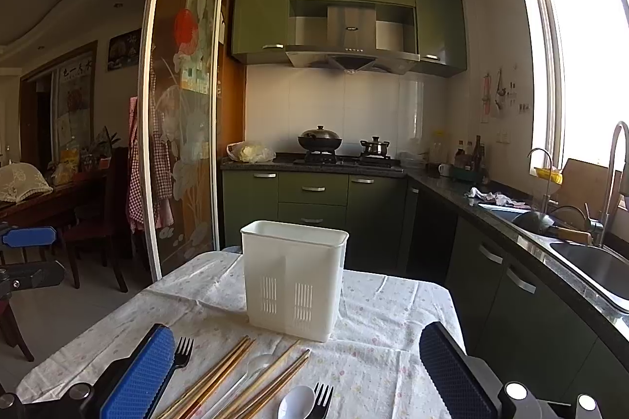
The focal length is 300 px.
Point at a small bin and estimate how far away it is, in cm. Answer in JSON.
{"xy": [294, 265], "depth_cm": 39.6}
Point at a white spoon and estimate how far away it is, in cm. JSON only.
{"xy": [296, 405], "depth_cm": 31.4}
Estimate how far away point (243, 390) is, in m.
0.335
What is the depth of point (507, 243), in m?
0.667
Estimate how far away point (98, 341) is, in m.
0.386
